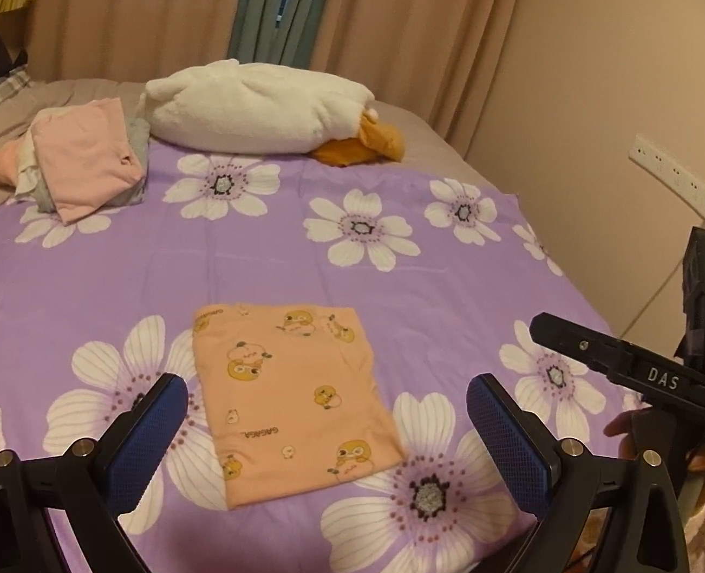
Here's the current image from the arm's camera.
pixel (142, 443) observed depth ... 7.1 cm.
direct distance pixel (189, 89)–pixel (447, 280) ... 63.0 cm.
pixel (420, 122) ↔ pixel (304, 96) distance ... 97.6 cm.
